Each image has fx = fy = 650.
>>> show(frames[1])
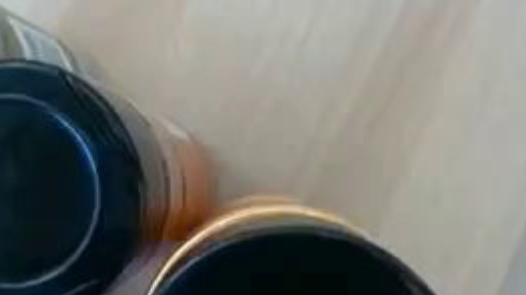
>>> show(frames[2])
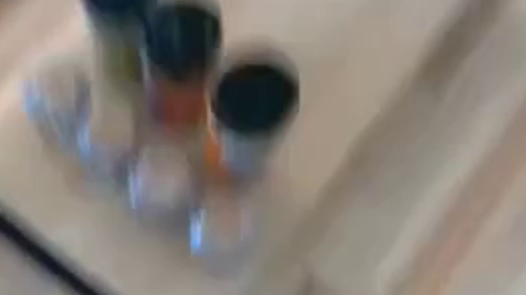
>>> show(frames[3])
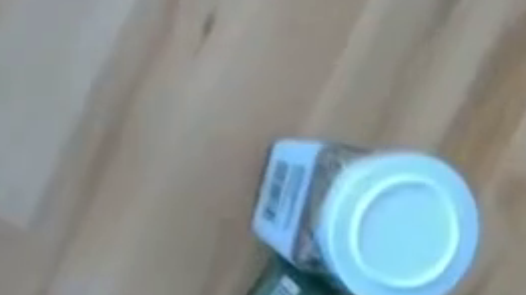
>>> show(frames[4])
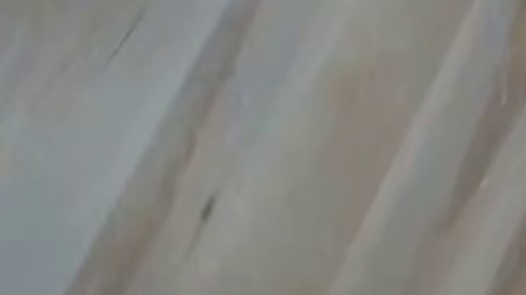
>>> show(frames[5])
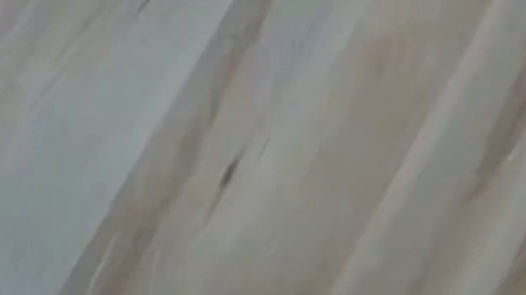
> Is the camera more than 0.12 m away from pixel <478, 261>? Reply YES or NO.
YES
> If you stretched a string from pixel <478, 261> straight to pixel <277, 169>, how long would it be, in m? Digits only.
0.090
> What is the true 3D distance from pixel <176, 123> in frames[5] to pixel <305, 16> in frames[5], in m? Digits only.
0.065
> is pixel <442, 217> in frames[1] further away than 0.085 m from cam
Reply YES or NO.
YES
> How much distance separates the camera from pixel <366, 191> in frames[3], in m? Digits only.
0.184
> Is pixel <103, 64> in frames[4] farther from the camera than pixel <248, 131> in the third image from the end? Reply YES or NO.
NO
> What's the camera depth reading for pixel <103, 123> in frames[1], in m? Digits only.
0.102
